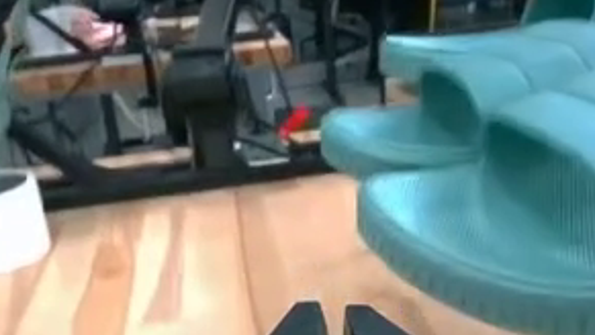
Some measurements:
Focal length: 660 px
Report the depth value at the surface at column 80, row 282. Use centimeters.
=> ~57.8 cm
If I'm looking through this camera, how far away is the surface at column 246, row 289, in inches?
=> ~21.1 in
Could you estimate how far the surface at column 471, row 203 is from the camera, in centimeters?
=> ~24.6 cm
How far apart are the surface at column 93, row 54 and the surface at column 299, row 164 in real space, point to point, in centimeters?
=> ~118.7 cm
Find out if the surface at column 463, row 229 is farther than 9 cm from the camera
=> Yes
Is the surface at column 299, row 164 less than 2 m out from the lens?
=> Yes
